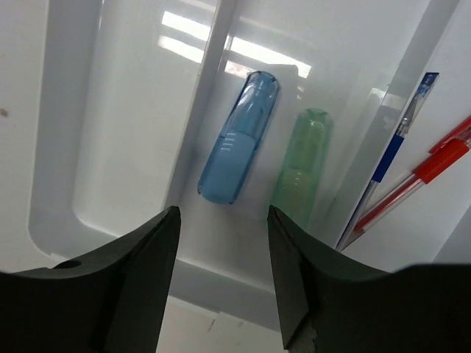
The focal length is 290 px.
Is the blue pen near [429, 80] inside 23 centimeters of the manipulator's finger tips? yes
